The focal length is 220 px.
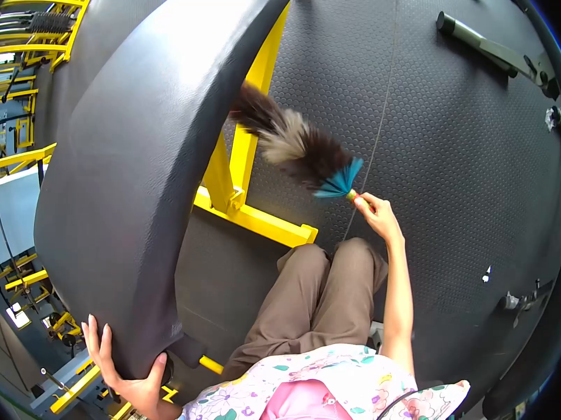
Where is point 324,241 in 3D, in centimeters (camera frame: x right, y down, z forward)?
(16.5, 11.9, 80.3)

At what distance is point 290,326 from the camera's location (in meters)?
0.456

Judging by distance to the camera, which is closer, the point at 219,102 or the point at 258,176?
the point at 219,102

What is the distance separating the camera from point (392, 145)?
24.65 inches

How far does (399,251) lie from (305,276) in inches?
8.39

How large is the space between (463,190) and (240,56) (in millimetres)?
840

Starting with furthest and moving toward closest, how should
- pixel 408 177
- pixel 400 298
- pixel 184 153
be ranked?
pixel 408 177 → pixel 400 298 → pixel 184 153

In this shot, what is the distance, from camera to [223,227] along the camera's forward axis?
81.0 centimetres

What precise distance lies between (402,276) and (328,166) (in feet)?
0.842

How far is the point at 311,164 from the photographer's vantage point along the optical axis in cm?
38.7

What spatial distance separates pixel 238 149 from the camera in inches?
26.30

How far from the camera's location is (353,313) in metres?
0.385

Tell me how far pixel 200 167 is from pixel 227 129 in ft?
2.074

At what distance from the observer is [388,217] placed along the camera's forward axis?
385 mm

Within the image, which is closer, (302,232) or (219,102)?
(219,102)

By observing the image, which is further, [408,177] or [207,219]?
[207,219]

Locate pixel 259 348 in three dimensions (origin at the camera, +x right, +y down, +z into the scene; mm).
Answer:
(-44, 326, 431)

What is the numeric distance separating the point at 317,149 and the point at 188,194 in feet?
0.840

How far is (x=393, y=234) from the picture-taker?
377 mm

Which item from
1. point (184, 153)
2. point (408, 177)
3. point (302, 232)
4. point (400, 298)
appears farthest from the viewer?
point (302, 232)

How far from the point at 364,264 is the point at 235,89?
15.53 inches

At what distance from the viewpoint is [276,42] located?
1.654 feet

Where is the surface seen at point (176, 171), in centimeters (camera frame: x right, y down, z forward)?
(-9.2, -3.4, 17.5)
